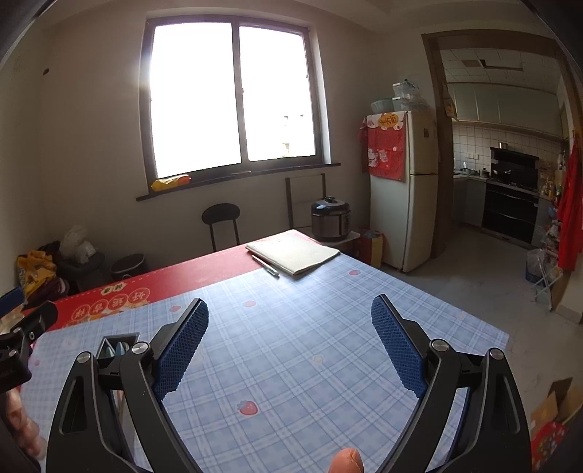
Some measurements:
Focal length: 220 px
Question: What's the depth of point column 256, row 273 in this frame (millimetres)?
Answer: 601 mm

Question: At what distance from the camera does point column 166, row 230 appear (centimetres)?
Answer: 127.1 cm

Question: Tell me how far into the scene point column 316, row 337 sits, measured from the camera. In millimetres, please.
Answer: 366 mm

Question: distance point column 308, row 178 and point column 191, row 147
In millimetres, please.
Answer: 913 mm

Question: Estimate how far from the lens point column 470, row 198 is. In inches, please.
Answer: 96.7 in

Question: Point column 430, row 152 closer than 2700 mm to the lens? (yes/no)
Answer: yes

